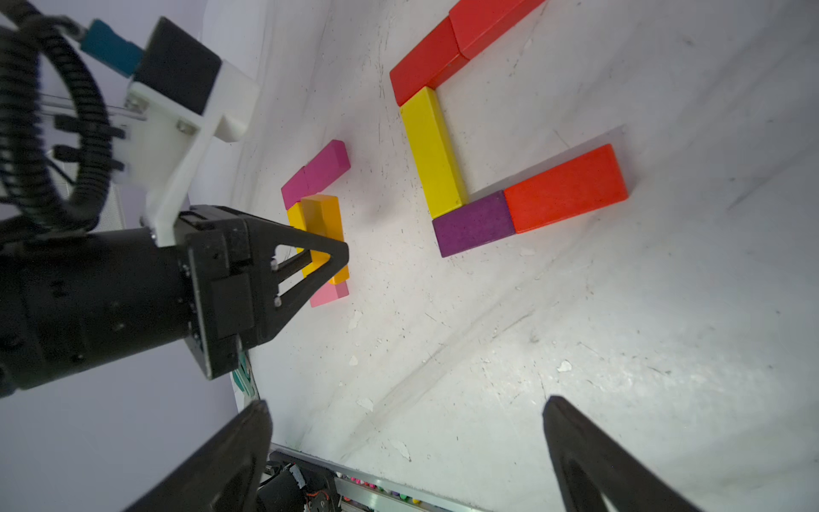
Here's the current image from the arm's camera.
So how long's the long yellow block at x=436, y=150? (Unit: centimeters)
9.1 centimeters
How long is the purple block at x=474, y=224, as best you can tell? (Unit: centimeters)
5.8 centimeters
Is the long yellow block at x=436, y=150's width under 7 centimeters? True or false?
true
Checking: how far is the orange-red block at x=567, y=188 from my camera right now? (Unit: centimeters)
16.8 centimeters
